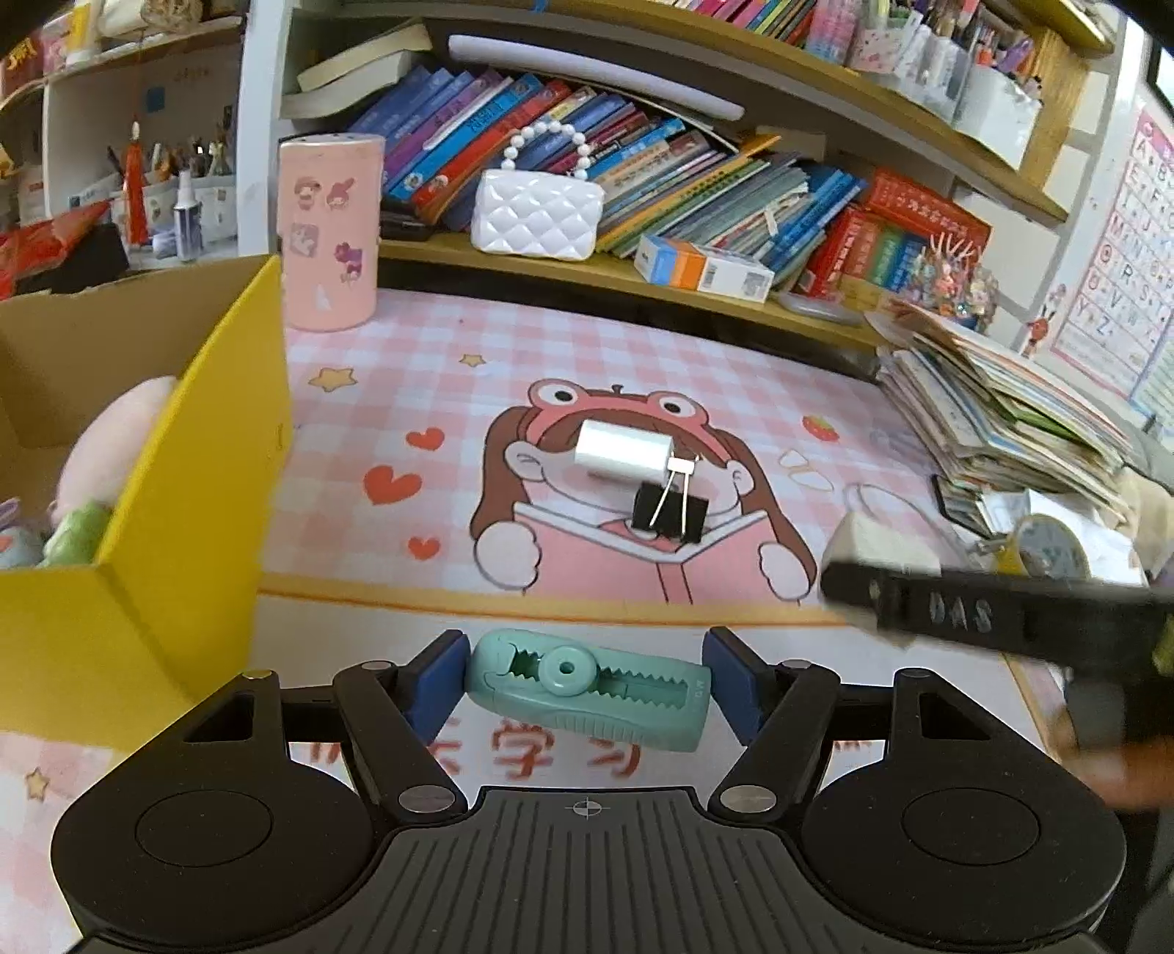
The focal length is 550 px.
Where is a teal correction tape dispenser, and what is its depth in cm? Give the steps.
Pixel: (591, 694)
Edges: (579, 734), (596, 646)
Apparent size = sqrt((596 - 579)**2 + (734 - 646)**2) = 90 px
True size ~ 2.1 cm
Distance from the camera = focal length * true size / apparent size = 550 * 2.1 / 90 = 12.8 cm
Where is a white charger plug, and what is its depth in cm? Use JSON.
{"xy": [622, 452], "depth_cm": 29.3}
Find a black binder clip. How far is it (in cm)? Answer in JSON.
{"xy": [668, 514], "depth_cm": 30.3}
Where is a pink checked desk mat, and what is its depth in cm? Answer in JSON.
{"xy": [661, 346], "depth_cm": 50.1}
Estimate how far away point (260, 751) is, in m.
0.06
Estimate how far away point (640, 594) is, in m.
0.27
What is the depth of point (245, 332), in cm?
19.1
